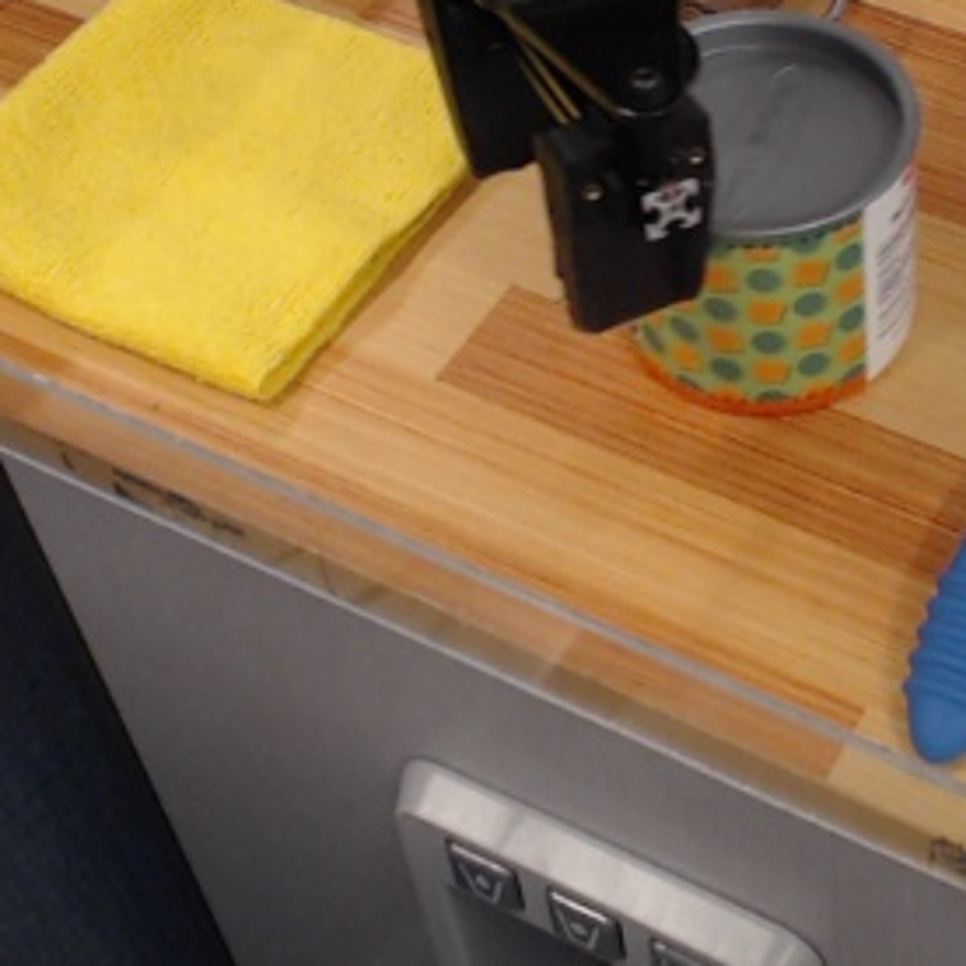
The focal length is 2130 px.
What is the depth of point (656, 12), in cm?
36.7
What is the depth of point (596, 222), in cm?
37.3
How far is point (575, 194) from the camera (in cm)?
36.7
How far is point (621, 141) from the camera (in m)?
0.365
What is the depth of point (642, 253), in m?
0.394
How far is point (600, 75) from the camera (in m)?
0.355
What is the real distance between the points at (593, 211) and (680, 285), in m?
0.038
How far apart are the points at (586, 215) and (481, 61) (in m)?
0.069
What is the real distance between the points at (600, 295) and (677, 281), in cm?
2.1
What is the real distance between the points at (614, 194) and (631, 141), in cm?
1.1
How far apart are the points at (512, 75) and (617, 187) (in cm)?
7.1
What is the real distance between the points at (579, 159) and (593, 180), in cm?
0.6
